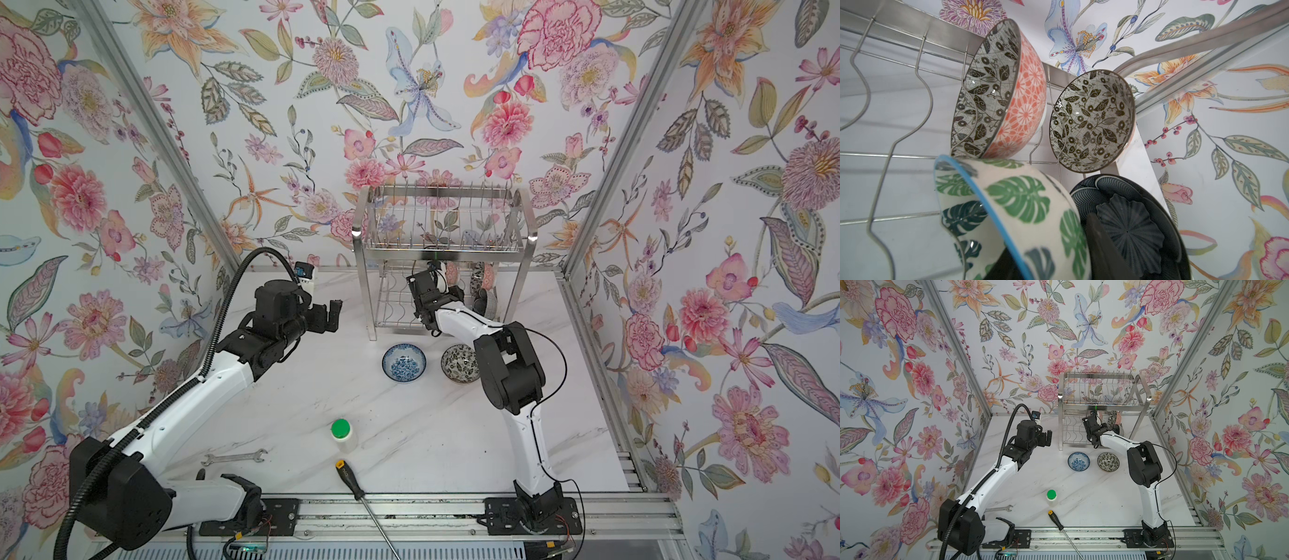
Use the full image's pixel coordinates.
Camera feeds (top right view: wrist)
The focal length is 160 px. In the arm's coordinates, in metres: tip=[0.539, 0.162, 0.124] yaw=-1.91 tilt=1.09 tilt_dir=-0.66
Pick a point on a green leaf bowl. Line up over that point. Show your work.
Green leaf bowl: pixel (1025, 205)
Spot straight below the gripper: (1056, 221)
Offset right in the image: about -0.032 m
Offset up in the image: about 0.004 m
Image right, in the arm's axes = (cos(yaw), sin(yaw)) = (cos(-1.91), sin(-1.91)) = (-0.333, -0.943)
Image up, in the arm's axes = (-sin(yaw), cos(yaw)) = (0.943, -0.333)
Move = offset right * image right + offset up * image up = -0.032 * (-0.333, -0.943) + 0.004 * (0.943, -0.333) = (0.014, 0.029) m
Goal = tip + move = (0.539, 0.162) + (0.014, 0.029) = (0.553, 0.191) m
Length of the move = sqrt(0.014^2 + 0.029^2) = 0.032 m
Lined up already (within 0.02 m)? 0.032 >= 0.02, so no
